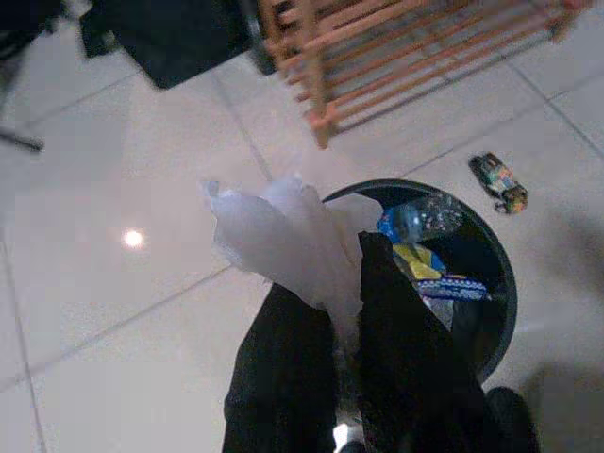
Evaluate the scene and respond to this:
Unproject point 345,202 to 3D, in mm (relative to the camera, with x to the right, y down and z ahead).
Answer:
(9, -6, 90)

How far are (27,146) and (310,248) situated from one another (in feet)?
3.457

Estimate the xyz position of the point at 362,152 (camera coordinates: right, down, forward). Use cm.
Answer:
(11.6, -15.1, 78.4)

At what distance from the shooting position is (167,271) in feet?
2.456

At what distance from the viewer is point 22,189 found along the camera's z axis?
2.824ft

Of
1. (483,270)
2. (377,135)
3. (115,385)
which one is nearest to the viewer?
(483,270)

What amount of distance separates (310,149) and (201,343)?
43.6 cm

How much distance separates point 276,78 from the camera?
88.8 centimetres

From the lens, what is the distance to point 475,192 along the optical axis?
0.723 m

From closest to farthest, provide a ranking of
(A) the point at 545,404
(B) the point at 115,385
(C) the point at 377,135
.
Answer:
(A) the point at 545,404 → (B) the point at 115,385 → (C) the point at 377,135

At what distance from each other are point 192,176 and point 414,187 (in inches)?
20.46

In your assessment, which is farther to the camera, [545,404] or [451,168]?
[451,168]

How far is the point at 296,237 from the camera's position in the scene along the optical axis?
71 millimetres

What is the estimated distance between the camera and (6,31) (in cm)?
96.2

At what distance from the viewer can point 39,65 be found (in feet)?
3.226

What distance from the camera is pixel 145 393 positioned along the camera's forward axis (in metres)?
0.672

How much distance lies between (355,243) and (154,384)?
2.358 feet

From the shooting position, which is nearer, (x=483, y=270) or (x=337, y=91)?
(x=483, y=270)

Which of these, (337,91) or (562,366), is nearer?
(562,366)

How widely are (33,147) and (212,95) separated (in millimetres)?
433

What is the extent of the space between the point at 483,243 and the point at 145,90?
0.834 metres

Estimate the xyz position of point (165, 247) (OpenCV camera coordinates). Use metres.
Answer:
(-0.281, 0.043, 0.768)

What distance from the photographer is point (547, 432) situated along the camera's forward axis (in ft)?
1.907
